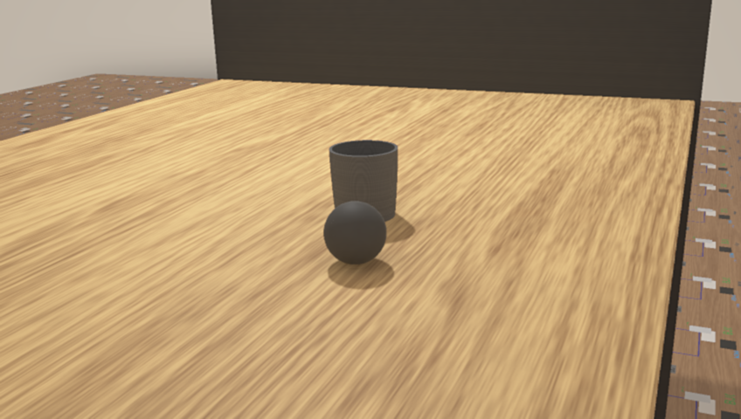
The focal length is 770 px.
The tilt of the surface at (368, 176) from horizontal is 88 deg.
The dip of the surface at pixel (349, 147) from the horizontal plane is 89 deg.
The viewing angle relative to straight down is 71 deg.
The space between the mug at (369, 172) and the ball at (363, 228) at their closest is 7 cm.
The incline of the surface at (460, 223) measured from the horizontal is 0 deg.
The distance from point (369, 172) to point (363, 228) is 12 cm.
